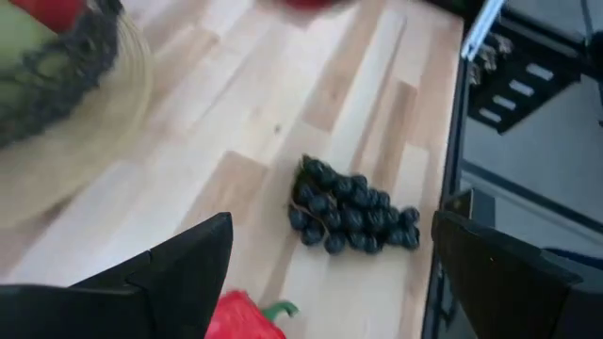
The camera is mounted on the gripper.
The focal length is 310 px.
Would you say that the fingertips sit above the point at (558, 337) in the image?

Yes

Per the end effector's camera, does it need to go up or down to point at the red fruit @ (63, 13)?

Up

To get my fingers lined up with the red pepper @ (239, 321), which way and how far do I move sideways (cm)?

4.8 centimeters to the left

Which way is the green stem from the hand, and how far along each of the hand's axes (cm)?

3.3 centimeters to the left; 10.4 centimeters down; 6.5 centimeters forward

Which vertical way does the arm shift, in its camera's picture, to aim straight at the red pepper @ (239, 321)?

Down

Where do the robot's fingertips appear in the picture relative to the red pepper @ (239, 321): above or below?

Above

